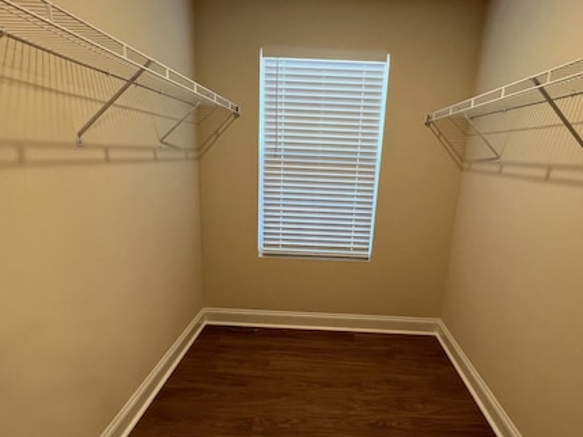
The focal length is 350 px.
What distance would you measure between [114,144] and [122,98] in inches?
8.7

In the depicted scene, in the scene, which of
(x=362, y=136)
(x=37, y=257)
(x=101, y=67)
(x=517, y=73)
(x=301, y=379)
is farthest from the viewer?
(x=362, y=136)

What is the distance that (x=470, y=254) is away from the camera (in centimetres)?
222

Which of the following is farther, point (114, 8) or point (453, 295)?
point (453, 295)

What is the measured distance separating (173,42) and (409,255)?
213 cm

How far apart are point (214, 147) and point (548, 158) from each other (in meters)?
2.06

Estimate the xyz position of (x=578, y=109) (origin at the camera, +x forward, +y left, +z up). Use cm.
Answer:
(130, -113, 43)

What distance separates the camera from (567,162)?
1338 mm

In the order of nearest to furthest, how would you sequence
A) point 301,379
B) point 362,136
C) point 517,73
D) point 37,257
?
1. point 37,257
2. point 517,73
3. point 301,379
4. point 362,136

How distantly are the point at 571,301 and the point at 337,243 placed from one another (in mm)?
1653

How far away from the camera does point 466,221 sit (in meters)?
2.33

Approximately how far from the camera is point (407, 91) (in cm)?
244

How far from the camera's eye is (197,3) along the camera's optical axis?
97.6 inches

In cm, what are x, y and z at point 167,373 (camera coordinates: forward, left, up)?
(223, 76, -99)

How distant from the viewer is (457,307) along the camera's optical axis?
2.38m

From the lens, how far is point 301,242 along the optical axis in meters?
2.78

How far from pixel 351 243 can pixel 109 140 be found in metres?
1.77

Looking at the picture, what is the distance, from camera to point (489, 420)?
179 centimetres

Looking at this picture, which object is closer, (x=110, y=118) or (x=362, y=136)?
(x=110, y=118)

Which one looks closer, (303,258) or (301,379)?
(301,379)

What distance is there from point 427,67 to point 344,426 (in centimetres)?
233

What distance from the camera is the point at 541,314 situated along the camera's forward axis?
4.72 feet

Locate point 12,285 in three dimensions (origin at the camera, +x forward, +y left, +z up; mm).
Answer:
(1135, 836, -211)
